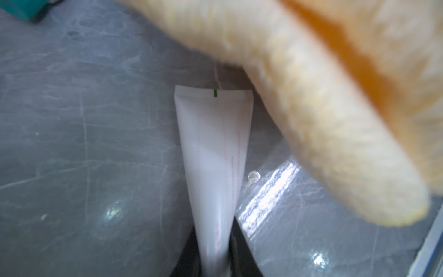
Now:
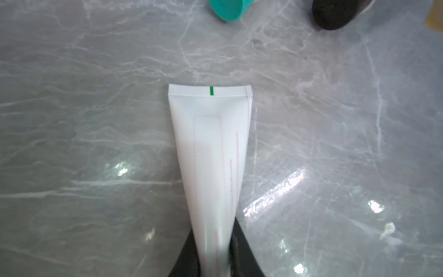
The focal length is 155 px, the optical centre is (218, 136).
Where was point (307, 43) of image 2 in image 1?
[127, 24]
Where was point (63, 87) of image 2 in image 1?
out of view
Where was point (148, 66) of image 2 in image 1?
out of view
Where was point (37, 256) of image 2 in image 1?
out of view
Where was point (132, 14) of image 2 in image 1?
out of view
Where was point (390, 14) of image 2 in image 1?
out of view
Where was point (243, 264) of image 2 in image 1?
on the gripper
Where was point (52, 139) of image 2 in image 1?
out of view
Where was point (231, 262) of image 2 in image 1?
on the gripper
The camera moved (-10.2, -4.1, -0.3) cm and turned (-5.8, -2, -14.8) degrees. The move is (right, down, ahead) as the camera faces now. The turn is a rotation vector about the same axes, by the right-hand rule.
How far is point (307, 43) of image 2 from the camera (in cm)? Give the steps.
Same point in image 1: (127, 24)
Lens distortion: small, but non-square pixels can throw off triangulation
Estimated depth ≈ 10.8 cm
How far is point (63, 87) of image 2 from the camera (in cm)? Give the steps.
Same point in image 1: out of view, so can't triangulate
Estimated depth ≈ 9.3 cm
